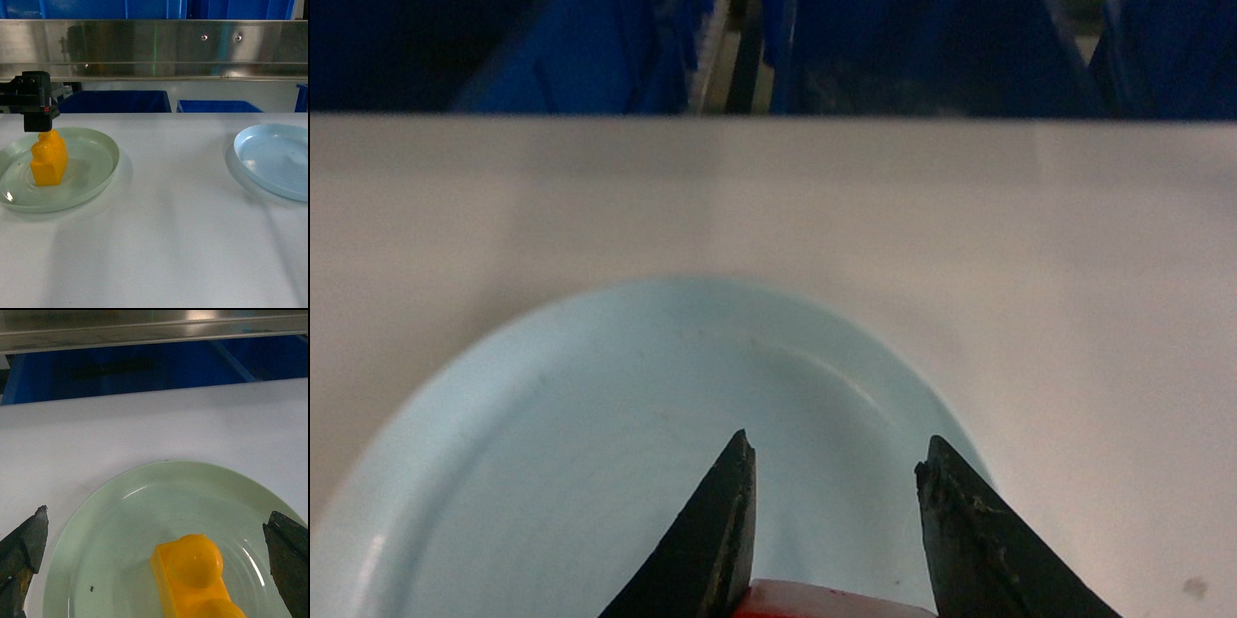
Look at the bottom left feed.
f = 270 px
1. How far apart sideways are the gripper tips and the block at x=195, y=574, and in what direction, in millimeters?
Just about 22 millimeters to the right.
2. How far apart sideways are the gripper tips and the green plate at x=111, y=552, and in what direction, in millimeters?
Just about 22 millimeters to the left.
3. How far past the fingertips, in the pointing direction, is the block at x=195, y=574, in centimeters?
0.9 centimeters ahead.
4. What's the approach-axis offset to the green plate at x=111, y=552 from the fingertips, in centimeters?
The green plate at x=111, y=552 is 5.3 centimeters ahead.
